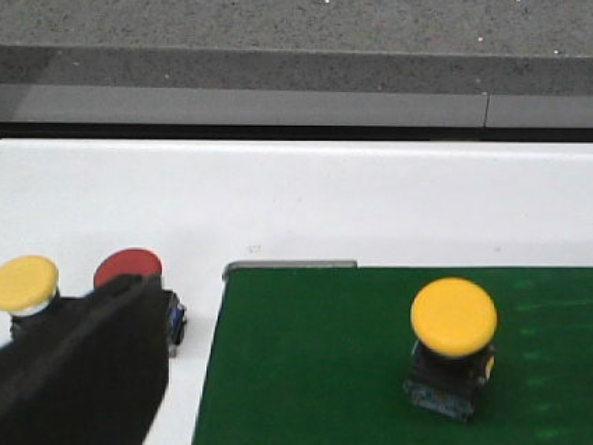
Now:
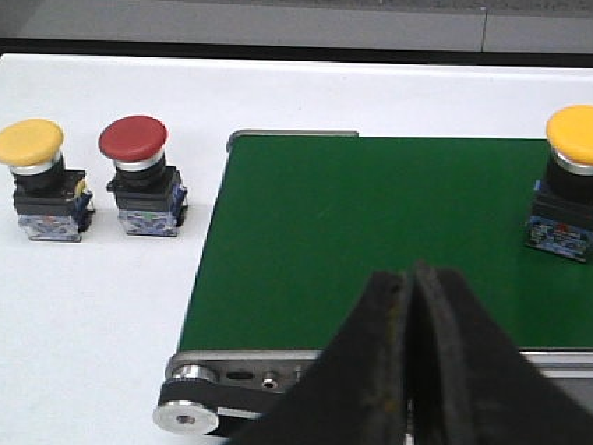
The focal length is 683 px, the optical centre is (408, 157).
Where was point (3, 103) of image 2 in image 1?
[0, 201]
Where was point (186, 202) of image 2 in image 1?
[185, 318]
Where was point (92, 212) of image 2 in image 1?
hidden
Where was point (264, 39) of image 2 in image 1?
[262, 121]
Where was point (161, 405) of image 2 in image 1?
out of view
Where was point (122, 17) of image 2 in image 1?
[117, 104]
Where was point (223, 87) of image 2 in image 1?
[222, 176]
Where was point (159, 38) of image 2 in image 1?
[156, 121]
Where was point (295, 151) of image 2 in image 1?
[291, 288]
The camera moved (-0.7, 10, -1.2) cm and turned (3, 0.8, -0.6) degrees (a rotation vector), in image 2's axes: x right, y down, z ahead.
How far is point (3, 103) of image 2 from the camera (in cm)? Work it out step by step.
Same point in image 1: (0, 201)
Lens distortion: small
Without the rotation = (0, 201) rotated by (-3, -0.8, 0.6) degrees = (-16, 233)
Shift in y = 233 - 103 = 130 px
Pixels from centre = 233 - 157 = 76 px
Depth = (focal length * move down - pixels from centre * move ahead) / shift = (683 * 10 - 76 * (-1.2)) / 130 = (6830 - (-91.2)) / 130 = 6921.2 / 130 = 53.2 cm
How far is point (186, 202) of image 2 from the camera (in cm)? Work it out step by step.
Same point in image 1: (185, 318)
Lens distortion: small
Without the rotation = (185, 318) rotated by (-3, -0.8, 0.6) degrees = (169, 355)
Shift in y = 355 - 202 = 153 px
Pixels from centre = 355 - 157 = 198 px
Depth = (focal length * move down - pixels from centre * move ahead) / shift = (683 * 10 - 198 * (-1.2)) / 153 = (6830 - (-237.6)) / 153 = 7067.6 / 153 = 46.2 cm
